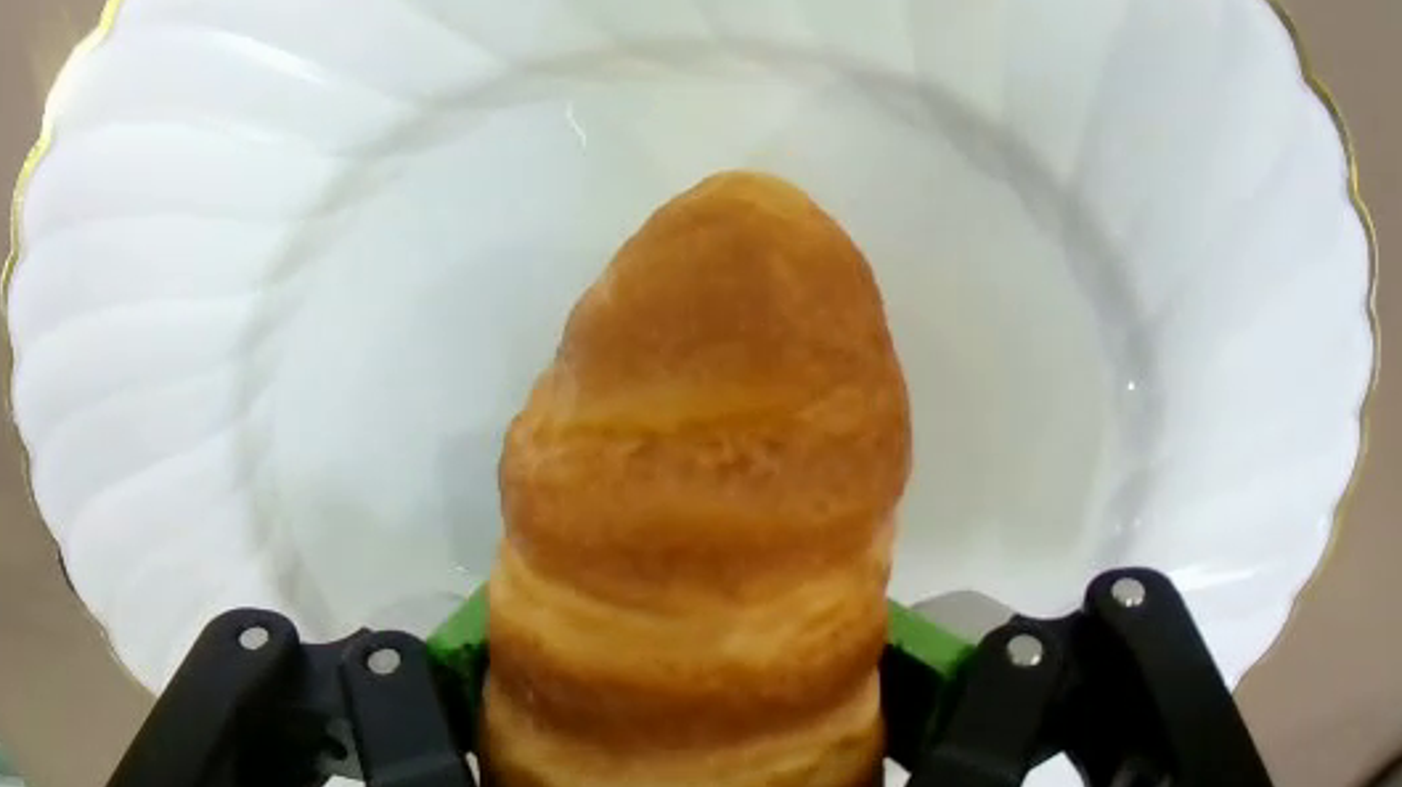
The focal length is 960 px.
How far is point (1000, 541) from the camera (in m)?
0.138
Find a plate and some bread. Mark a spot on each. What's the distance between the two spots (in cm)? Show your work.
Plate: at (303, 136), depth ≈ 11.9 cm
Bread: at (698, 483), depth ≈ 8.9 cm
Gap across the image ≈ 6.1 cm
Depth gap = 11.9 − 8.9 = 3.0 cm
Total distance = √(gap across the image² + depth gap²) = √(6.1² + 3.0²) = 6.8 cm
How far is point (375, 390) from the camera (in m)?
0.137
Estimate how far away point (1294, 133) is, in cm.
10.3
